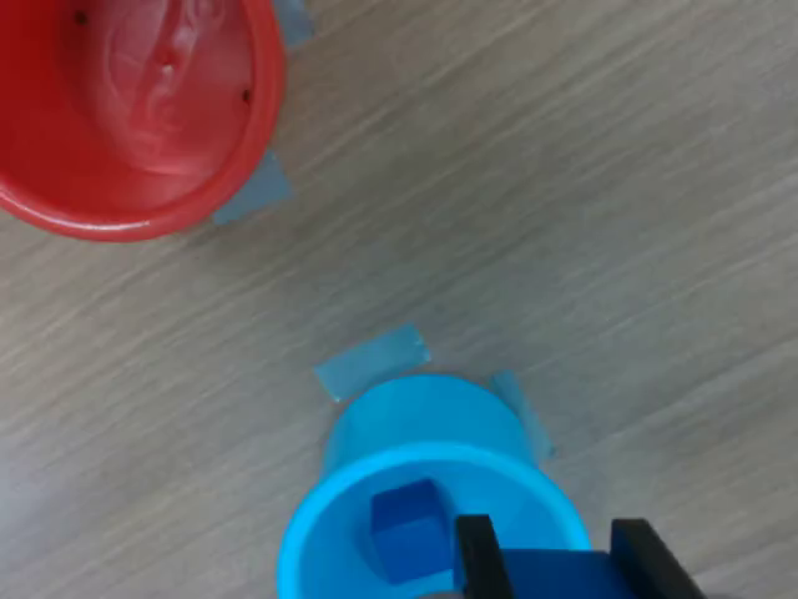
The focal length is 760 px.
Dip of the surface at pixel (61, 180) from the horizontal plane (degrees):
88
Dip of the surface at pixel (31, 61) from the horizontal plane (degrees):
87
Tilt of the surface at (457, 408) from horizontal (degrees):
84
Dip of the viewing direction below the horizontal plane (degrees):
72
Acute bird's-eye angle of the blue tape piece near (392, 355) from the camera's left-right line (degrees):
26
